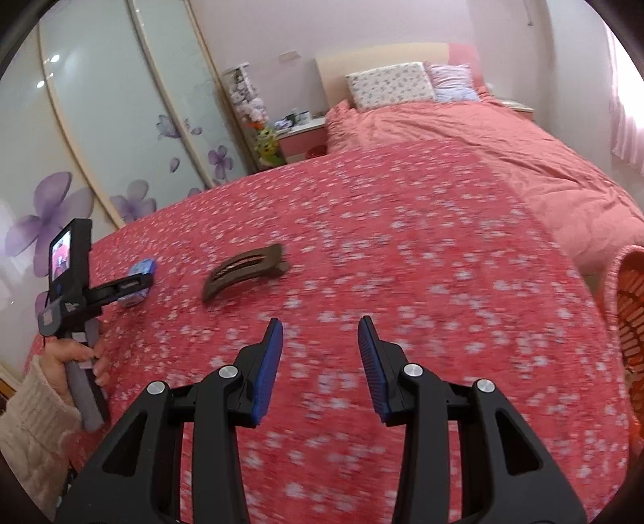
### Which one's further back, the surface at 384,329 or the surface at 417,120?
The surface at 417,120

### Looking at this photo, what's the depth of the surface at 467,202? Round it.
9 inches

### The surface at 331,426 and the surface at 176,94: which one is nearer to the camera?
The surface at 331,426

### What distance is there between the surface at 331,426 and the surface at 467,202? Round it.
10 inches

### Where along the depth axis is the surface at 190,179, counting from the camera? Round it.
52 inches

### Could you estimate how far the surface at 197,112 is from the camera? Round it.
53 inches

